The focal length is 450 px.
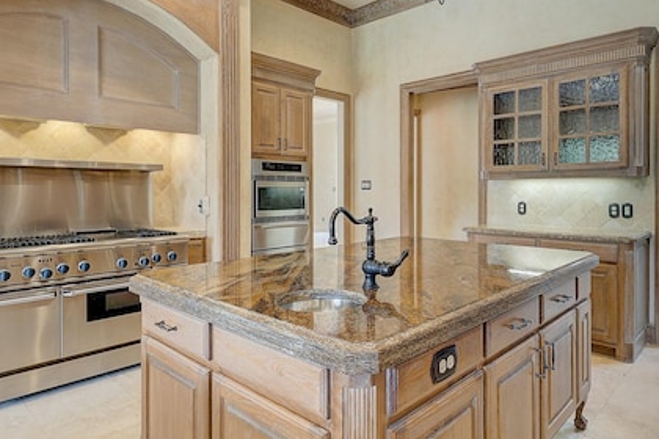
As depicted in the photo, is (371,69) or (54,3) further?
(371,69)

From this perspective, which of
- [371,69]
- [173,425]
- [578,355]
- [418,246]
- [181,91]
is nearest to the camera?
[173,425]

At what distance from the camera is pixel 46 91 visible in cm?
296

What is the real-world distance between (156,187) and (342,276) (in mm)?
2686

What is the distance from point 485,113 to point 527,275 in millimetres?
2694

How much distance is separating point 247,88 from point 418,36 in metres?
2.21

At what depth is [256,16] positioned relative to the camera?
4486mm

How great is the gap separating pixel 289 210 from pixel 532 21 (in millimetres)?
2842

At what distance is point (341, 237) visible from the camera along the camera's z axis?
228 inches

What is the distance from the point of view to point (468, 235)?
12.8 feet

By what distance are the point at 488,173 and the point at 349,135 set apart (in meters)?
2.04

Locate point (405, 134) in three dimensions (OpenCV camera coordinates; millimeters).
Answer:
(879, -980, 4978)

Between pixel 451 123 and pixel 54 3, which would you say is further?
pixel 451 123

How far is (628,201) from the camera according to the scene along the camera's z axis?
3.42 metres

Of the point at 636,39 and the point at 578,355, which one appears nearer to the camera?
the point at 578,355

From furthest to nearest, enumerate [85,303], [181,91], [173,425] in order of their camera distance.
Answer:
1. [181,91]
2. [85,303]
3. [173,425]

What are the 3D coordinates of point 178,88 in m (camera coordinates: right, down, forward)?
(-1.18, -1.04, 3.56)

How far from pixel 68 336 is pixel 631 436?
328 cm

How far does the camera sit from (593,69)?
3.34 m

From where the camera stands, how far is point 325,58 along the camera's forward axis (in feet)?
16.9

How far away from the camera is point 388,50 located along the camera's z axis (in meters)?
5.08

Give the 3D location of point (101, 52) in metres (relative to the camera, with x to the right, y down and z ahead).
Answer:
(-1.57, -1.17, 3.17)

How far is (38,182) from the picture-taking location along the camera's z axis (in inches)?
132
